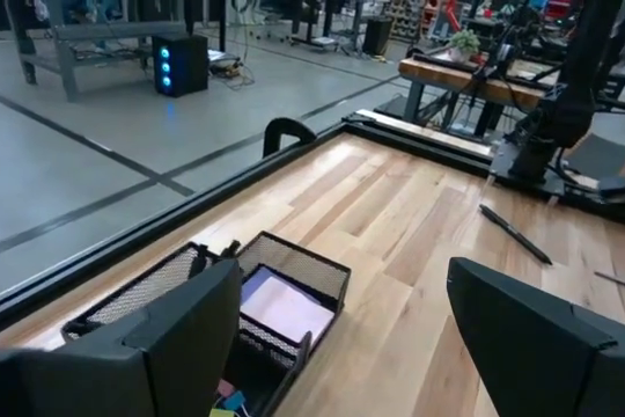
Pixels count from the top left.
forward distance from fingertips along the gripper's pointing direction to the organizer at pixel (269,358) - 0.150 m
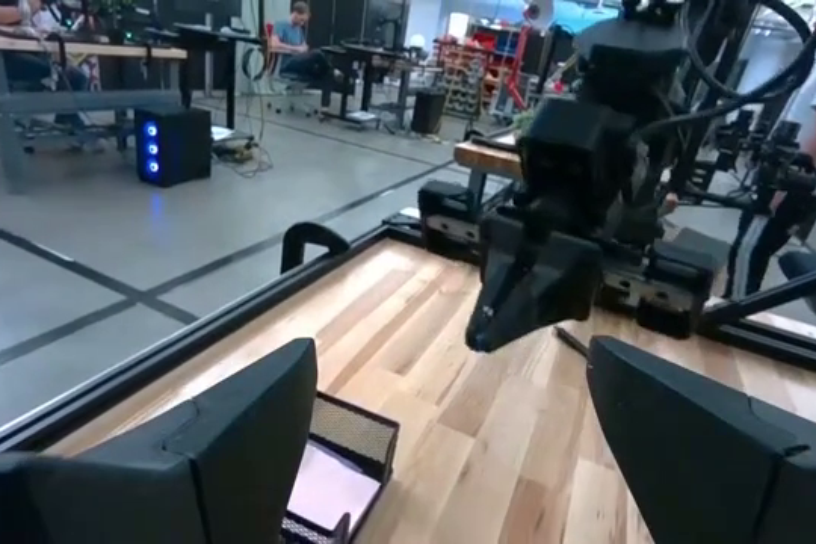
forward distance from fingertips along the gripper's pointing direction to the organizer at pixel (354,432) - 0.214 m
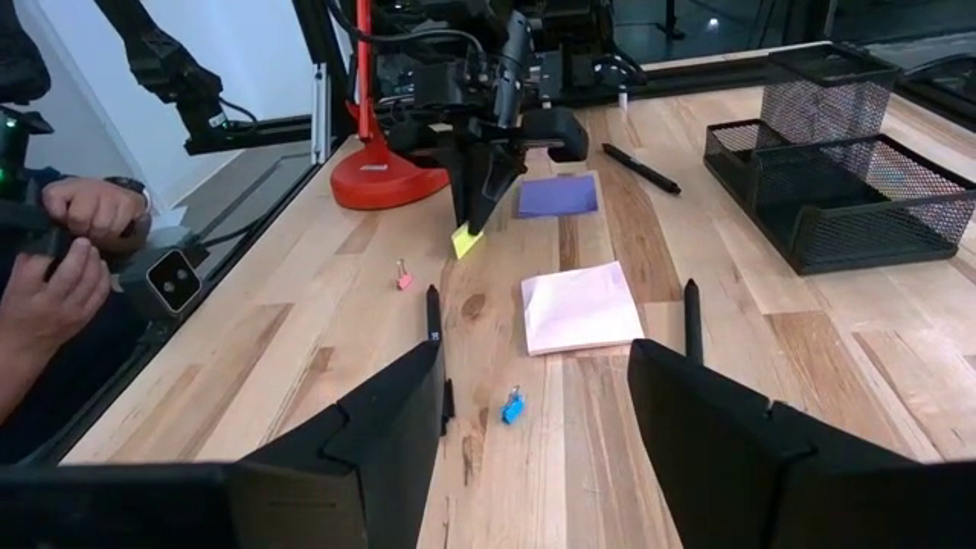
forward distance from fingertips along the gripper's pointing direction to the organizer at pixel (828,84) - 0.333 m
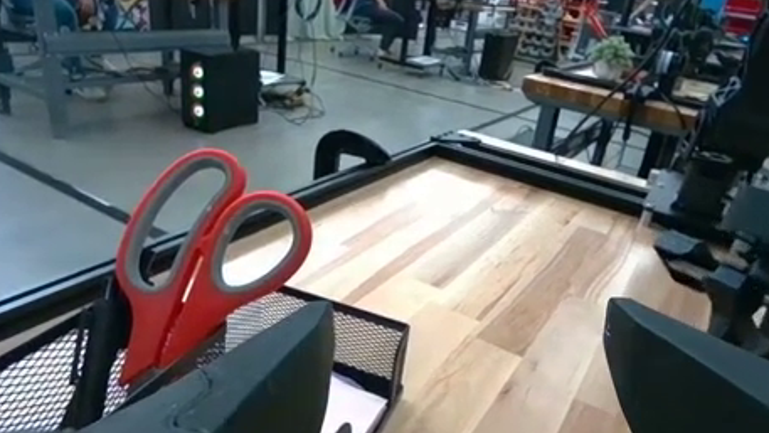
forward distance from fingertips along the gripper's pointing direction to the organizer at pixel (31,369) - 0.083 m
